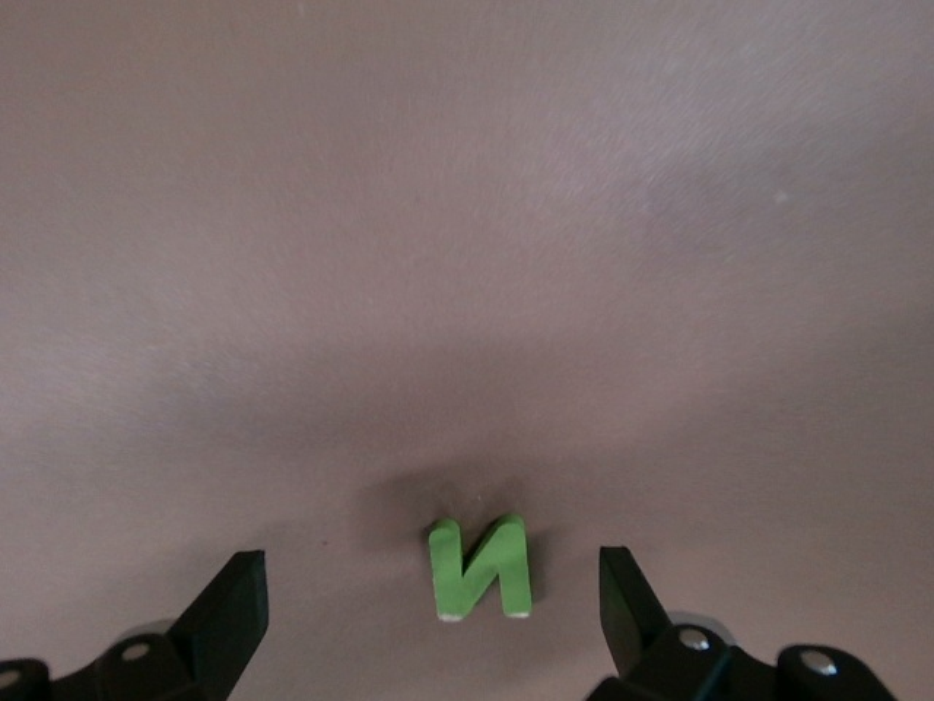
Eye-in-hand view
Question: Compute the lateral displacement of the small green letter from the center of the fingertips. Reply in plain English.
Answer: Measured left/right from the fingertips, the small green letter sits 0.020 m to the right.

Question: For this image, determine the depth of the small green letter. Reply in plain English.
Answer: Seen from the camera, the small green letter lies at a depth of 0.171 m.

